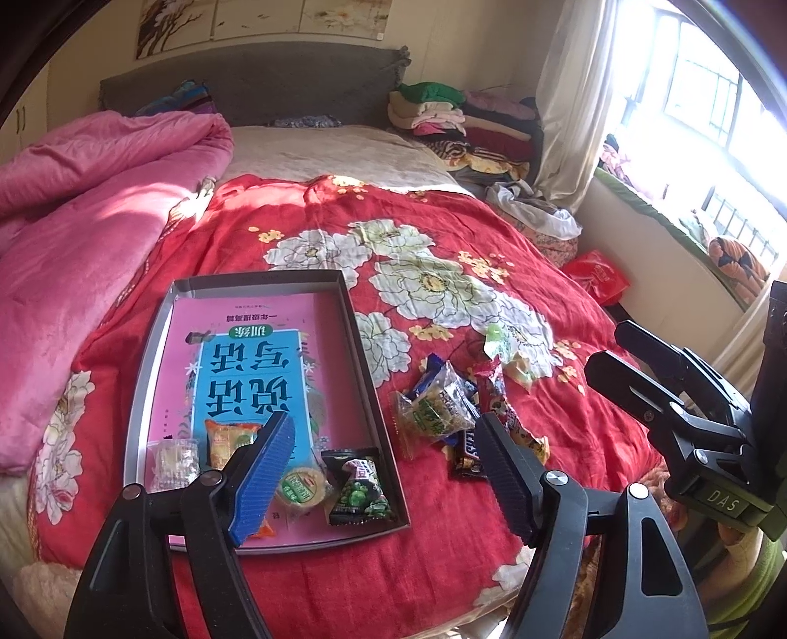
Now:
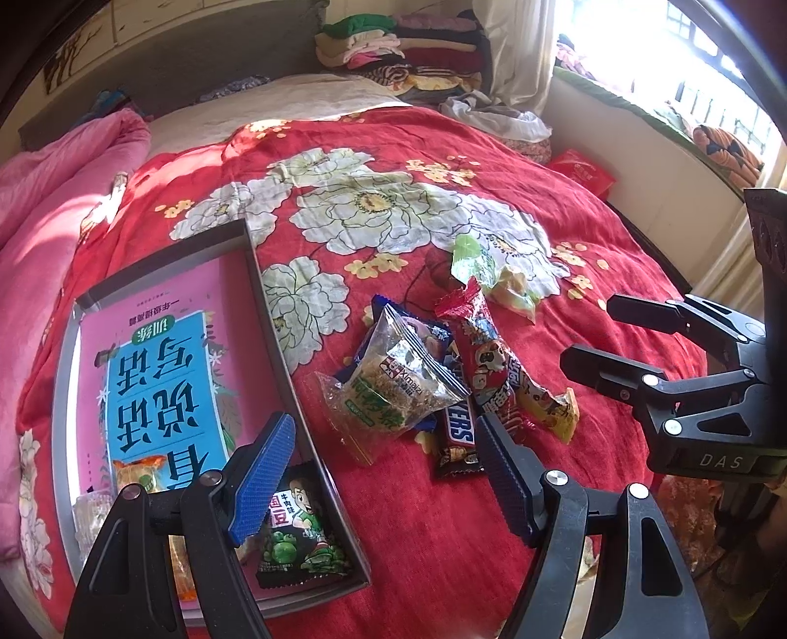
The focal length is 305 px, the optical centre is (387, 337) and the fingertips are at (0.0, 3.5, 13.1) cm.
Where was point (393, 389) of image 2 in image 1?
[443, 409]
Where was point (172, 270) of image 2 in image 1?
[270, 290]
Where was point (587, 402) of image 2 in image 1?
[556, 450]
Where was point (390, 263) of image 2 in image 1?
[441, 333]
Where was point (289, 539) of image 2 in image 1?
[363, 489]
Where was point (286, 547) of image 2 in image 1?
[359, 494]
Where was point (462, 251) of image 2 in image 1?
[491, 336]
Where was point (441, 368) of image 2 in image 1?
[470, 405]
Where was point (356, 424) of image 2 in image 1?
[412, 429]
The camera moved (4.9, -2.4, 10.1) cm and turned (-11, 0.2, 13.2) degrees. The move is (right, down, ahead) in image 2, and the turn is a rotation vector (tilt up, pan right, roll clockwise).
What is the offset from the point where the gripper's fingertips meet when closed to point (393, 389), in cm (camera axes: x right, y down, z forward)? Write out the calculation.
In image 1: (443, 409)
Lens distortion: small
Without the rotation = (443, 409) rotated by (11, -0.2, -13.2) degrees = (449, 336)
Parallax in x = 449 − 393 = 56 px
Pixels from centre = 449 − 387 = 62 px
Depth = (focal length × move right − pixels from centre × move ahead) / parallax = (305 × 4.9 − 62 × 10.1) / 56 = (1494.5 − 626.2) / 56 = 868.3 / 56 = 15.5 cm
Right of the camera = (x − centre x) × depth / focal length = (393 − 387) × 15.5 / 305 = 0.3 cm
Down from the camera = (y − centre y) × depth / focal length = (389 − 337) × 15.5 / 305 = 2.6 cm
Offset = (right, down, depth) − fingertips = (0.3, 2.6, 15.5) − (0.0, 3.5, 13.1) = (0.3, -0.9, 2.4) cm
Between the fingers? no
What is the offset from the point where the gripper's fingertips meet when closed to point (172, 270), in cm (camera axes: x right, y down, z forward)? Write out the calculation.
In image 1: (270, 290)
Lens distortion: too large to triangulate
Depth ≈ 24.0 cm
Right of the camera ≈ -21.2 cm
Down from the camera ≈ -6.6 cm
Offset = (right, down, depth) − fingertips = (-21.2, -6.6, 24.0) − (0.0, 3.5, 13.1) = (-21.2, -10.1, 10.9) cm
Between the fingers? no
